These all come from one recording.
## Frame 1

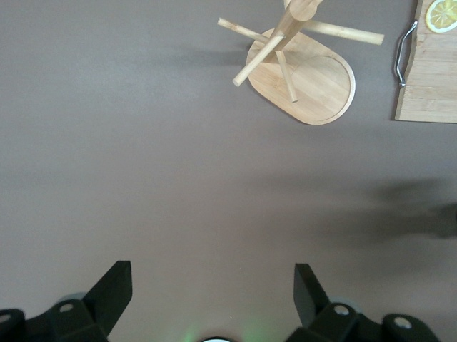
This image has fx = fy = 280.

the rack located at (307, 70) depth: 51.9 centimetres
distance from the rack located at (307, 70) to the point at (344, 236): 36.6 centimetres
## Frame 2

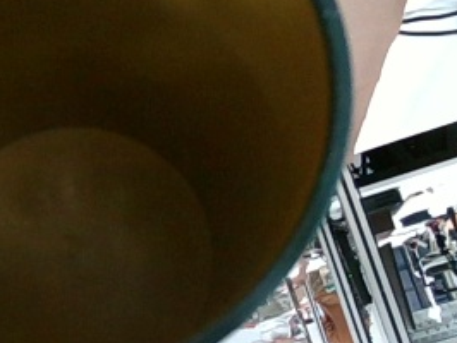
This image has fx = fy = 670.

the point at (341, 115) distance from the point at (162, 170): 6.9 centimetres
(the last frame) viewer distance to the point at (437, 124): 164.7 centimetres
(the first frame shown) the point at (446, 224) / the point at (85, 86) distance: 81.4 centimetres
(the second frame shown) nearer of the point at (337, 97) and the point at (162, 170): the point at (337, 97)
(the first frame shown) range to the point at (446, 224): 60.6 centimetres
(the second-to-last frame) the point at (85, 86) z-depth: 53.7 centimetres
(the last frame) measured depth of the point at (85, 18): 13.0 centimetres
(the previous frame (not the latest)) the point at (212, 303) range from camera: 66.4 centimetres
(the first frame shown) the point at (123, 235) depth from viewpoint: 61.9 centimetres
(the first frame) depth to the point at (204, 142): 56.3 centimetres
